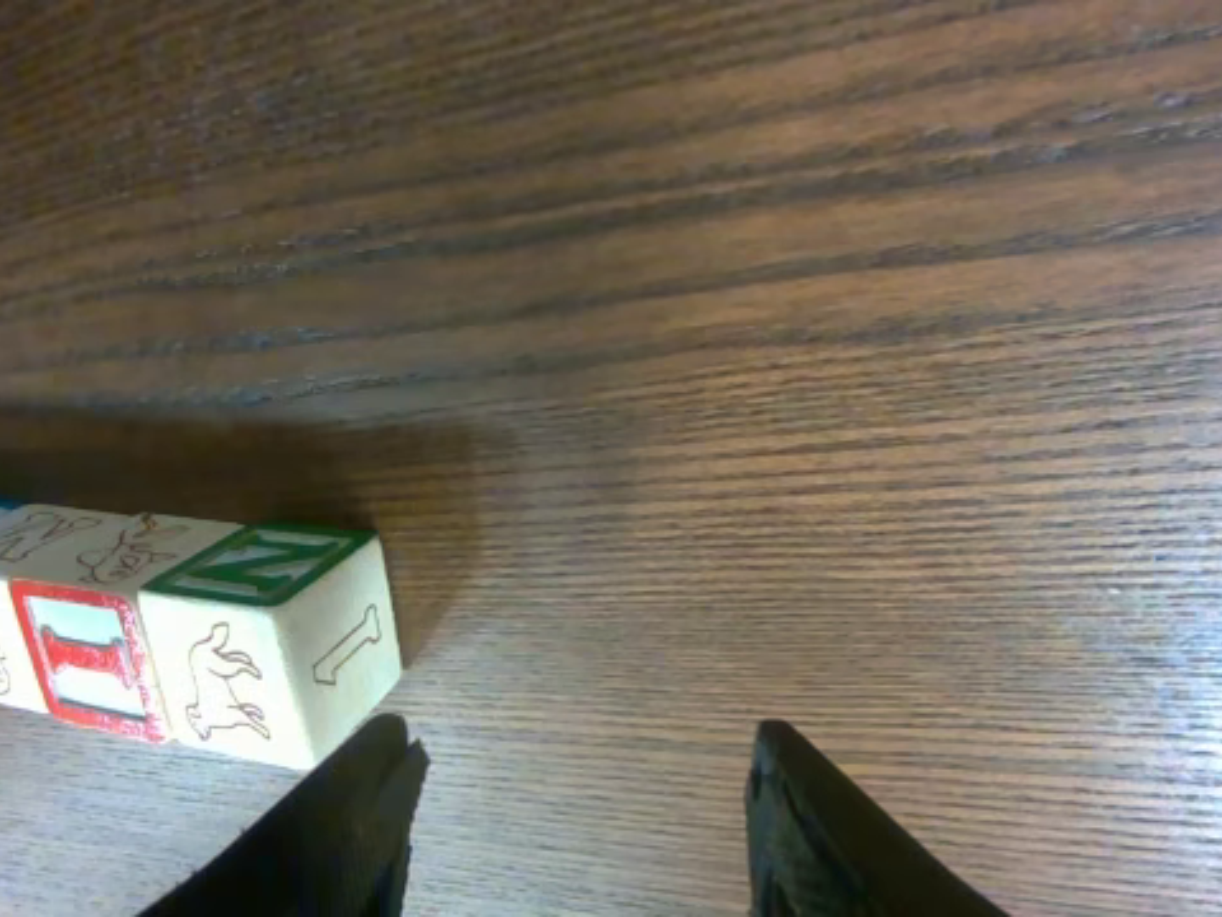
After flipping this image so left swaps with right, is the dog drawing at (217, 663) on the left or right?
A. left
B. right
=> B
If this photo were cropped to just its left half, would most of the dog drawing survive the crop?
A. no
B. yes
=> B
